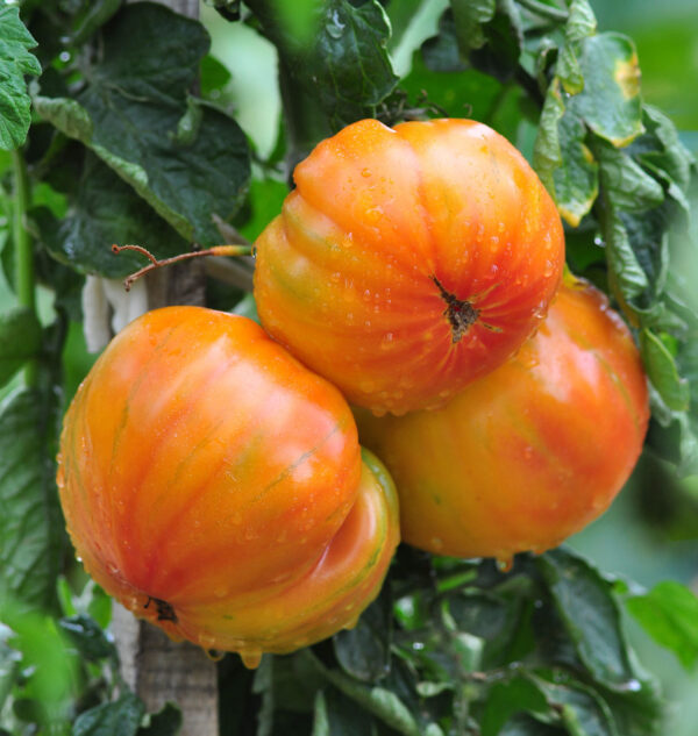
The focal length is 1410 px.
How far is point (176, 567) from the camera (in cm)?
37.5
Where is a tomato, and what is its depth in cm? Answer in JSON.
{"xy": [222, 485], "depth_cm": 37.0}
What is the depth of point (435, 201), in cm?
37.4
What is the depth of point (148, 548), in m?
0.375
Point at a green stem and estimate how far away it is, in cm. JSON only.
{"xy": [23, 249], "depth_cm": 48.1}
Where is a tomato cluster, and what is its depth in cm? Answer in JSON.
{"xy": [398, 338], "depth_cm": 37.8}
